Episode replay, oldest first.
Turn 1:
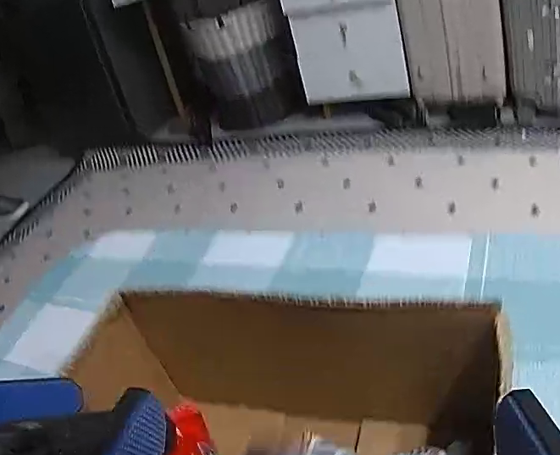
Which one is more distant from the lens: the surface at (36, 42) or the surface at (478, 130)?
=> The surface at (36, 42).
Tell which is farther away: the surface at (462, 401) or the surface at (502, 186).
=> The surface at (502, 186).
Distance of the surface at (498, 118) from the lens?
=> About 5 feet.
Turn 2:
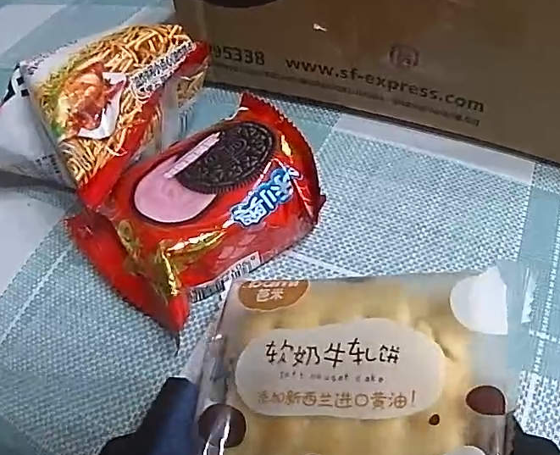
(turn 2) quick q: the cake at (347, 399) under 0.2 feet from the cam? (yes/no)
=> No.
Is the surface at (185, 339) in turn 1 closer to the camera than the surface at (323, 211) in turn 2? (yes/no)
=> No.
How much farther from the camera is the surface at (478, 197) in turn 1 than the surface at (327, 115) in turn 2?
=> 3 feet.
